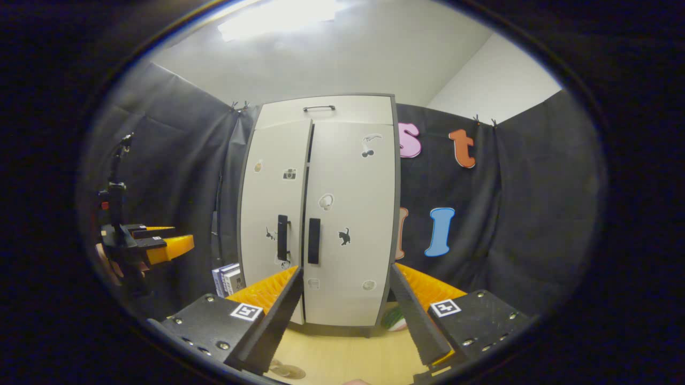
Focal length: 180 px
How far does the spot at pixel (293, 71) lie from the point of view of this shot? No need to be exact. -> 1399mm
Looking at this photo, what's the depth of the spot at pixel (343, 308)? No need to be exact. -> 455mm
how far the spot at pixel (271, 261) from the spot at pixel (343, 308)
No need to be exact. -> 300mm
